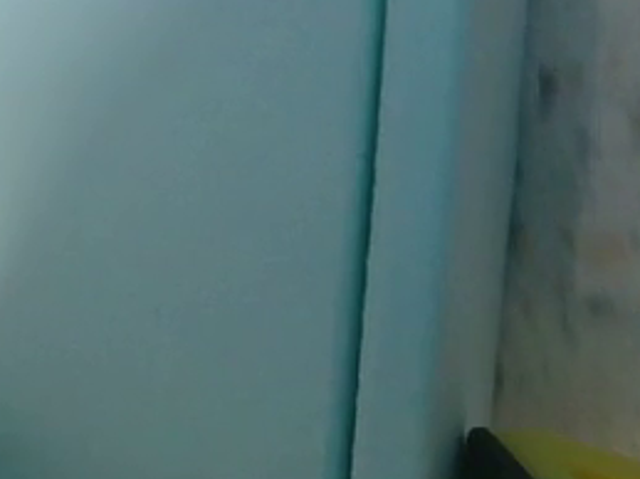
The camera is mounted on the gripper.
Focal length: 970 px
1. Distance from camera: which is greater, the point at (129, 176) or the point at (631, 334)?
the point at (631, 334)
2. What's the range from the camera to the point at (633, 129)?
11.1cm
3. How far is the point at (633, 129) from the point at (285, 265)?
4.7cm
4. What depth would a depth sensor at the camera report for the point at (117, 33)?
8.9cm
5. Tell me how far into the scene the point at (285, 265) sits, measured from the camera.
8.6cm
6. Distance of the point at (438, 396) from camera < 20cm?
yes
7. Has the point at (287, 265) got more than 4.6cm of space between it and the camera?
yes
